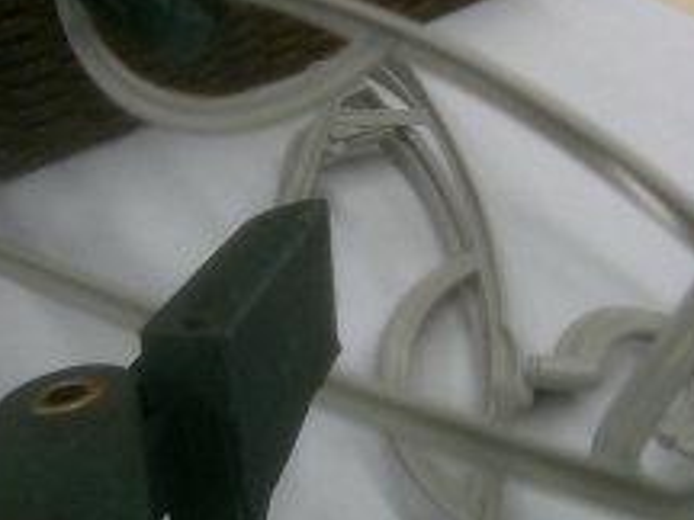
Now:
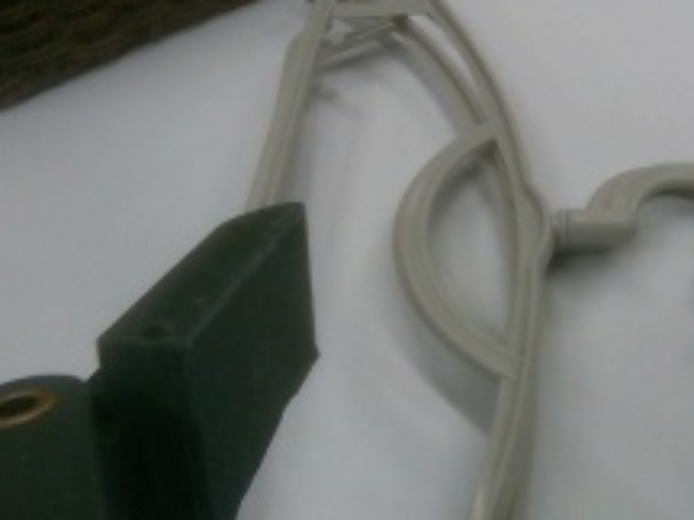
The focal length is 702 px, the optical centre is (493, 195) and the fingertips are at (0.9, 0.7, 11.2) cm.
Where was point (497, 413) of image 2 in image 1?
out of view
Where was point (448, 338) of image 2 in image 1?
[419, 477]
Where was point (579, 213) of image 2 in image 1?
[549, 360]
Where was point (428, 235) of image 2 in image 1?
[412, 352]
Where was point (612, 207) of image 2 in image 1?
[580, 354]
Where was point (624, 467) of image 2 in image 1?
out of view
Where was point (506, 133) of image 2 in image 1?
[489, 264]
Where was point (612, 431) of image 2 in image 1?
out of view
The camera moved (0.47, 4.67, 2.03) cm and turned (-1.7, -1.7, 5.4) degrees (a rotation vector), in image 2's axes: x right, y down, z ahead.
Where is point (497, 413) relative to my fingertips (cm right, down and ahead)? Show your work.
Match in image 1: out of view, so can't triangulate
Estimated depth ≈ 20.7 cm
Right of the camera = (x - centre x) * depth / focal length = (497 - 493) * 20.7 / 702 = 0.1 cm
Down from the camera = (y - centre y) * depth / focal length = (413 - 195) * 20.7 / 702 = 6.4 cm
Offset = (right, down, depth) - fingertips = (0.1, 6.4, 20.7) - (0.9, 0.7, 11.2) = (-0.8, 5.7, 9.5) cm
Would the fingertips close on that exact spot? no
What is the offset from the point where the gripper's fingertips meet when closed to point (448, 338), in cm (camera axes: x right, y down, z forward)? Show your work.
Match in image 1: (419, 477)
Lens distortion: small
With the camera's turn undone = (419, 477) rotated by (1.7, 1.7, -5.4) degrees = (466, 457)
Disparity in y = 457 - 338 = 119 px
Pixels from centre = 457 - 195 = 262 px
Depth = (focal length * move down - pixels from centre * move ahead) / disparity = (702 * 4.67 - 262 * 2.03) / 119 = (3278.34 - 531.86) / 119 = 2746.48 / 119 = 23.1 cm
Right of the camera = (x - centre x) * depth / focal length = (448 - 493) * 23.1 / 702 = -1.5 cm
Down from the camera = (y - centre y) * depth / focal length = (338 - 195) * 23.1 / 702 = 4.7 cm
Offset = (right, down, depth) - fingertips = (-1.5, 4.7, 23.1) - (0.9, 0.7, 11.2) = (-2.4, 4.0, 11.9) cm
Would the fingertips close on that exact spot? no
